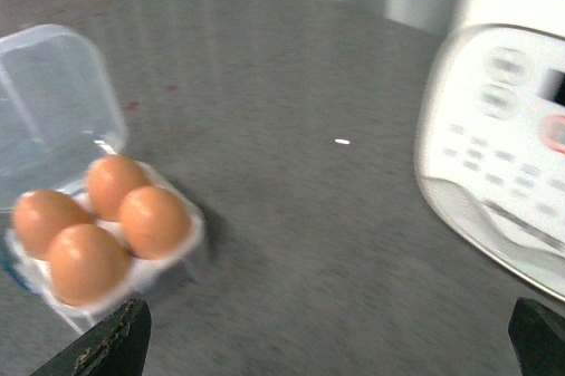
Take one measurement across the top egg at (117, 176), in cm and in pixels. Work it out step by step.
Real size ≈ 3.9 cm
Opposite edges: (91, 205), (132, 161)
Apparent size = √((132 − 91)² + (205 − 161)²) = 60 px
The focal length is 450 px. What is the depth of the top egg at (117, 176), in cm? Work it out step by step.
Depth = focal length × real size ÷ apparent size = 450 × 3.9 ÷ 60 = 29.2 cm
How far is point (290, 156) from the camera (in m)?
0.379
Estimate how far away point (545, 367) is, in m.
0.088
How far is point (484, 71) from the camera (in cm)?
21.6
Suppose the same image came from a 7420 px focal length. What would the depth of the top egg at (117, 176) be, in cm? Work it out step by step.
Depth = focal length × real size ÷ apparent size = 7420 × 3.9 ÷ 60 = 482.3 cm
